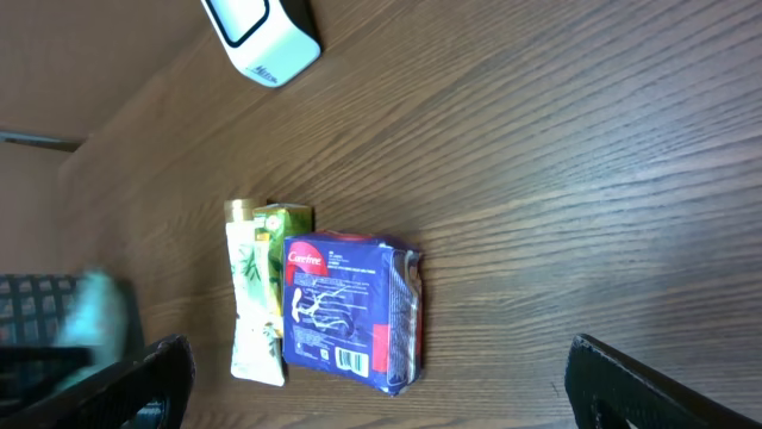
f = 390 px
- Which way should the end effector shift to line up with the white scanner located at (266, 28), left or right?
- Left, as far as I can tell.
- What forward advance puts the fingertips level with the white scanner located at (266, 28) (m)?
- 0.356m or so.
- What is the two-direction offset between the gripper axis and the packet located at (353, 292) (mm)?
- It's 21mm left and 117mm down.
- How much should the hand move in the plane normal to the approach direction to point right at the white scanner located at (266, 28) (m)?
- It's 0.115m left and 0.080m up.
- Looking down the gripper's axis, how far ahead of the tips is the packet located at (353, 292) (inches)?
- Roughly 7.3in.
